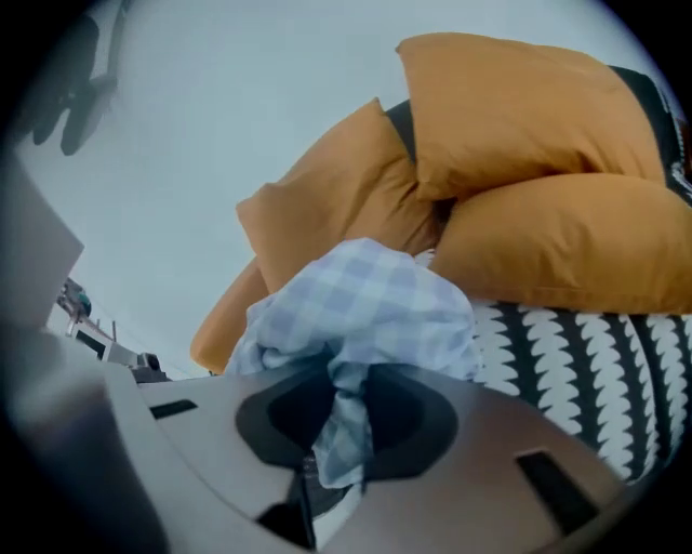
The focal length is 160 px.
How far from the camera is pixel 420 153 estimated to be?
17.3 cm

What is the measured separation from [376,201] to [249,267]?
17.04 inches

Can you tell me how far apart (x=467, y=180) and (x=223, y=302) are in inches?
22.96

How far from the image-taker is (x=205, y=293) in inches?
35.56

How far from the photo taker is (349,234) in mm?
308

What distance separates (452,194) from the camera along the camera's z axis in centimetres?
17.3

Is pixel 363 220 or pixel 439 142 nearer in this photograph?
pixel 439 142

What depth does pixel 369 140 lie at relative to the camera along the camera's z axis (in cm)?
26.4

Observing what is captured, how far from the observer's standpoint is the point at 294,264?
373 millimetres

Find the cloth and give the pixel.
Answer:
(368, 302)

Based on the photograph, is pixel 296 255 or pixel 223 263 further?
pixel 223 263

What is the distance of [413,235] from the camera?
28.0 cm

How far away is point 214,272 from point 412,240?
1230mm

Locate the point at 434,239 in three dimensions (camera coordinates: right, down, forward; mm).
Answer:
(163, -71, 283)

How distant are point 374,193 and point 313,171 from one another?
0.443 ft

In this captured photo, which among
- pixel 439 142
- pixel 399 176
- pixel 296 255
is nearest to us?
pixel 439 142

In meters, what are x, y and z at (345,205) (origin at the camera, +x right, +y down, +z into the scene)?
(-0.004, -0.137, 0.295)

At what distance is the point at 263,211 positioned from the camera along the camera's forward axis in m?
0.38
